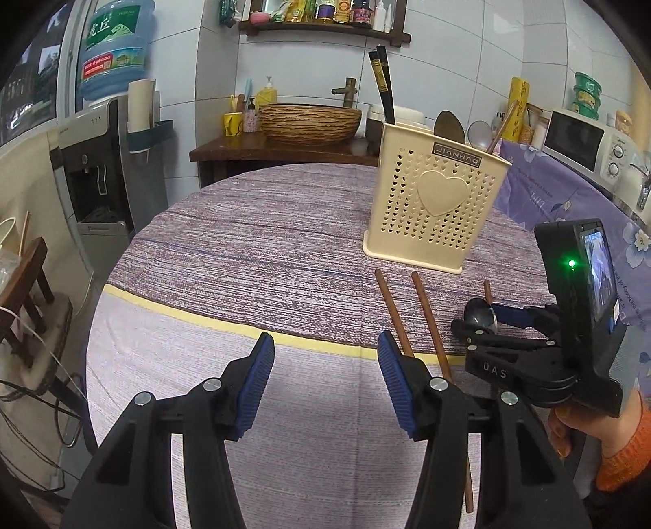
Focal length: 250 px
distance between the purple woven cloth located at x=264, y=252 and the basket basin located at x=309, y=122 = 60.0 centimetres
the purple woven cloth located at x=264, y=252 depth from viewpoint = 28.0 centimetres
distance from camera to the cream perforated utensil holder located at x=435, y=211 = 24.2 centimetres
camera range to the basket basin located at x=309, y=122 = 68.0 centimetres
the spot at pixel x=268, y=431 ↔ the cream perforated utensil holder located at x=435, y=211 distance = 25.2 centimetres
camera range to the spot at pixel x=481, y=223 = 23.9 centimetres
